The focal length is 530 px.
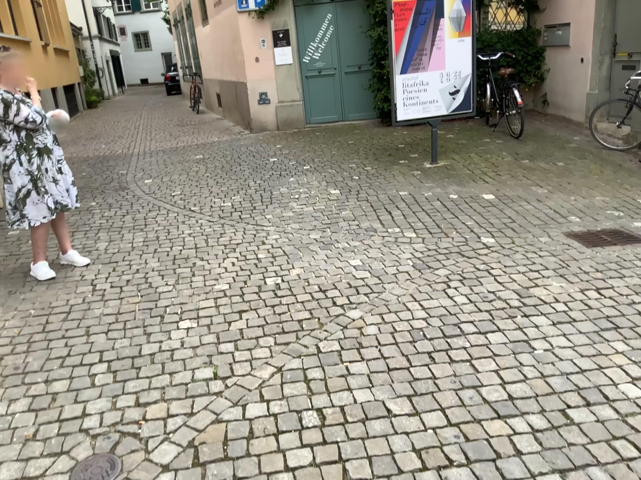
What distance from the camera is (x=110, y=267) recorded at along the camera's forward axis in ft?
13.2

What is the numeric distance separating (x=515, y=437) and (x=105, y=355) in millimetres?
2046

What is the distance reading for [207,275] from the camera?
149 inches

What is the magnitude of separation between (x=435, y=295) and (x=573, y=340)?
2.74 ft

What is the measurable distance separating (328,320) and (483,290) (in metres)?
1.04

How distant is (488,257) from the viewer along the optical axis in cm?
387

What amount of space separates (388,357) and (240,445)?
2.96ft

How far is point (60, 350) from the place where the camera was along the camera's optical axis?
2.89 meters

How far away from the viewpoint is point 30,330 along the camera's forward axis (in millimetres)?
3129

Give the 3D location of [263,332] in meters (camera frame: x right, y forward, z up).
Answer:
(-0.29, 2.99, -0.52)

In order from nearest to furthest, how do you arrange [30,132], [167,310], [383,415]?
[383,415]
[167,310]
[30,132]

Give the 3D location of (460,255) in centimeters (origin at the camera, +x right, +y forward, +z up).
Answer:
(108, 394, -11)

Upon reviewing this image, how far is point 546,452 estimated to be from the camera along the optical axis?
2.02m

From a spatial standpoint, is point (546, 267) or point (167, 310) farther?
point (546, 267)

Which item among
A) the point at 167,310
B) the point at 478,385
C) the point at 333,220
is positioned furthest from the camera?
the point at 333,220

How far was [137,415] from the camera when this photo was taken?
2.33 m

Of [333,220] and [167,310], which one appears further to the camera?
[333,220]

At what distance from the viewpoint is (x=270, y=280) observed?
3658 millimetres

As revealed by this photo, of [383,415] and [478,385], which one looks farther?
[478,385]

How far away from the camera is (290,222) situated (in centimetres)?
489

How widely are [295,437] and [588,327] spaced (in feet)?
5.72

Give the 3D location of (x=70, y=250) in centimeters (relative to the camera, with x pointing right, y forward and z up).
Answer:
(-189, 409, -8)

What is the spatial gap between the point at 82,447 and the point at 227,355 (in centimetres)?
83
